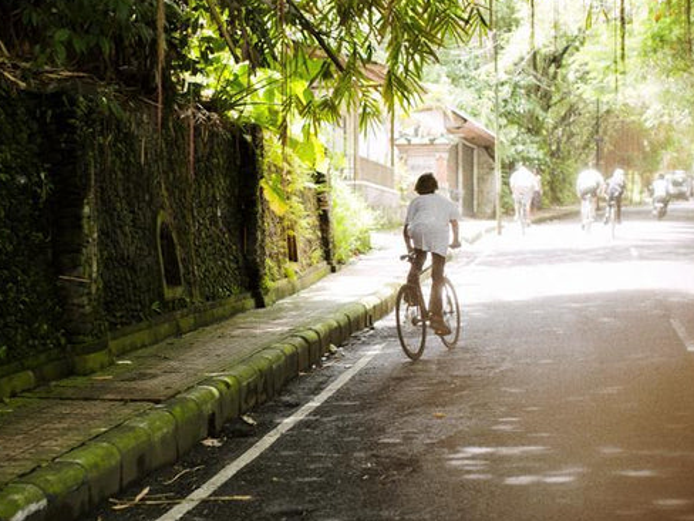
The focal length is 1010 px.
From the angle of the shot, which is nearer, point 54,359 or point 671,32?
point 54,359

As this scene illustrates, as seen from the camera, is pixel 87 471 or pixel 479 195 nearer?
pixel 87 471

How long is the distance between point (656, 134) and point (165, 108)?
176 feet

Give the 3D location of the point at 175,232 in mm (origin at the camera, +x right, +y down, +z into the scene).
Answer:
(-1856, -300, 10882)

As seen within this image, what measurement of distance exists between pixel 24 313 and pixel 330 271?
10794mm

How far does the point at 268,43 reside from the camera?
900cm

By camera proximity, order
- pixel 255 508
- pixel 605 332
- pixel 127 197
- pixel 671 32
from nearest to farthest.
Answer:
pixel 255 508 < pixel 127 197 < pixel 605 332 < pixel 671 32

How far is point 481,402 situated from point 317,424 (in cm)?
136

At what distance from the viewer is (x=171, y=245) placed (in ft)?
35.6

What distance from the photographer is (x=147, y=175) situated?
1010 cm

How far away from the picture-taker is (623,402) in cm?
771

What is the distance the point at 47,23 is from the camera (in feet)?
25.5

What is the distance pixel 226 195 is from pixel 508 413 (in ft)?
21.0

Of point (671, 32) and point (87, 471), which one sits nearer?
point (87, 471)

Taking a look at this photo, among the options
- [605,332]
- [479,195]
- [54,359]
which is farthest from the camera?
[479,195]

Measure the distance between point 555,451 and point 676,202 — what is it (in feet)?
245

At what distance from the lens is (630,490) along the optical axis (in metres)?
5.41

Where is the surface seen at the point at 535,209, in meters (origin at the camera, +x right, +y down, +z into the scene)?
(9.03, -2.42, 48.78)

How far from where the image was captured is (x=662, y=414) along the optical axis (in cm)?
725

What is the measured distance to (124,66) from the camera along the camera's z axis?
32.8 ft

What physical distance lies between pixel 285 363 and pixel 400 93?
278 cm

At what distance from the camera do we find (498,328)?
1197 cm

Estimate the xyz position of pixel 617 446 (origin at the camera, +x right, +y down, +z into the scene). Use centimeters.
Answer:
(169, 115, 637)
